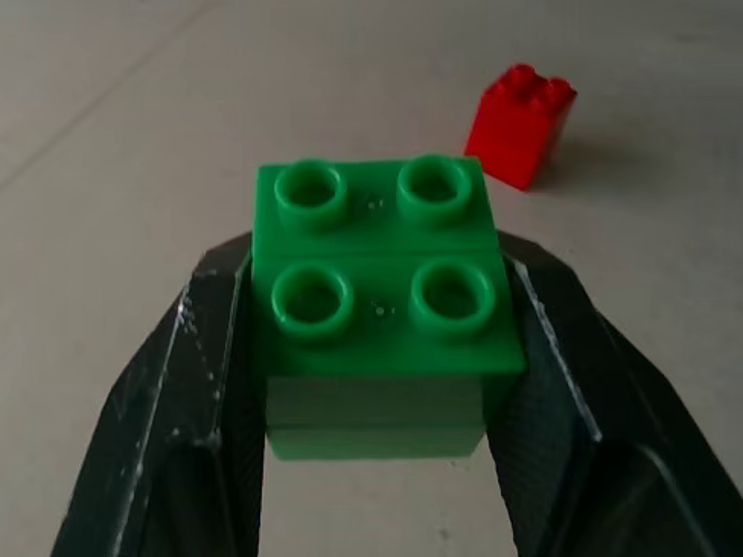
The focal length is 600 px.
grip width for the small red studded plastic cube located at (526, 105): 33 millimeters
measured depth of the small red studded plastic cube located at (526, 105): 234 millimeters
